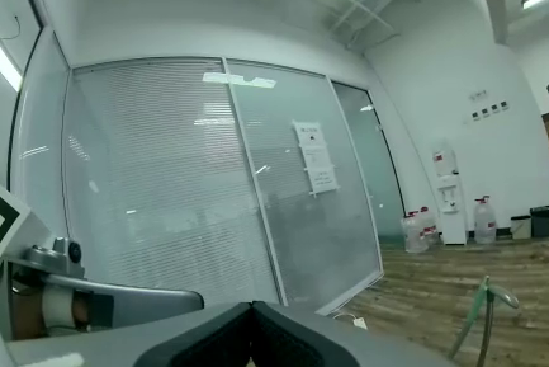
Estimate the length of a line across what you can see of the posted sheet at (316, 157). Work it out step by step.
Real size ~ 66.2 cm
Edge pixels: (306, 122), (326, 191)
Size in pixels = sqrt((326 - 306)**2 + (191 - 122)**2) = 72 px
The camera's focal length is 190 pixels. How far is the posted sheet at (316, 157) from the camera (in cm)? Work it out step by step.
Distance = focal length * real size / size in pixels = 190 * 66.2 / 72 = 174.7 cm
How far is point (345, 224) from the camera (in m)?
1.713
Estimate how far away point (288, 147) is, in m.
1.552
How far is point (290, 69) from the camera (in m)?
1.688
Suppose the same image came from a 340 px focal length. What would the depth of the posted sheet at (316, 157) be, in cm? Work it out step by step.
Distance = focal length * real size / size in pixels = 340 * 66.2 / 72 = 312.6 cm
